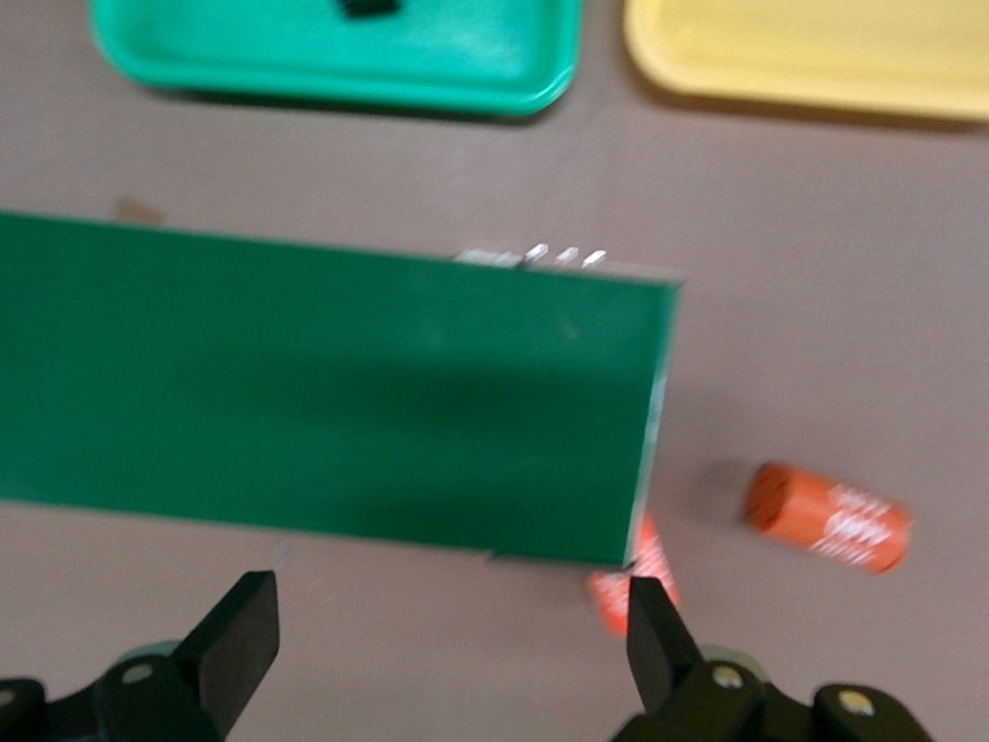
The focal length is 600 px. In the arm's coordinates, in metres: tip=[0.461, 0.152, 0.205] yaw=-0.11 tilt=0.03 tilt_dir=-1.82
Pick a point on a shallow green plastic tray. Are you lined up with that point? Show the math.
Shallow green plastic tray: pixel (455, 54)
Spot straight below the gripper: (475, 449)
Error right in the picture ≈ -0.009 m
Error up in the picture ≈ 0.209 m
Picture right, in the arm's axes = (cos(yaw), sin(yaw)) = (cos(-0.11), sin(-0.11)) = (0.994, -0.110)
Picture up, in the arm's axes = (-sin(yaw), cos(yaw)) = (0.110, 0.994)
Move = error right · picture right + error up · picture up = -0.009 · (0.994, -0.110) + 0.209 · (0.110, 0.994) = (0.014, 0.209) m
Goal = tip + move = (0.461, 0.152) + (0.014, 0.209) = (0.475, 0.361) m
Length of the move = √(0.014² + 0.209²) = 0.209 m
Lined up (within 0.02 m)? 0.209 ≥ 0.02, so no
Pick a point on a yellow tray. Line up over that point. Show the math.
Yellow tray: pixel (873, 54)
Spot straight below the gripper: (475, 449)
Error right in the picture ≈ 0.226 m
Error up in the picture ≈ 0.207 m
Picture right, in the arm's axes = (cos(yaw), sin(yaw)) = (cos(-0.11), sin(-0.11)) = (0.994, -0.110)
Picture up, in the arm's axes = (-sin(yaw), cos(yaw)) = (0.110, 0.994)
Move = error right · picture right + error up · picture up = 0.226 · (0.994, -0.110) + 0.207 · (0.110, 0.994) = (0.247, 0.181) m
Goal = tip + move = (0.461, 0.152) + (0.247, 0.181) = (0.708, 0.333) m
Length of the move = √(0.247² + 0.181²) = 0.306 m
Lined up before moving (within 0.02 m)? 0.306 ≥ 0.02, so no
